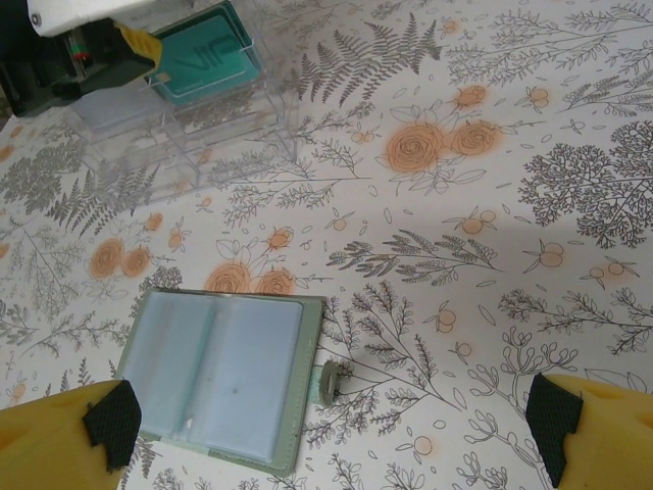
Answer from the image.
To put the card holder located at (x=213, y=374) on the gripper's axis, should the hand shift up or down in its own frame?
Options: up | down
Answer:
down
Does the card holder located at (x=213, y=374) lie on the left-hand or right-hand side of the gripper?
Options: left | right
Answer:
left
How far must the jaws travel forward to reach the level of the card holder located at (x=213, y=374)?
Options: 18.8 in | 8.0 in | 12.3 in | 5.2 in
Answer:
5.2 in
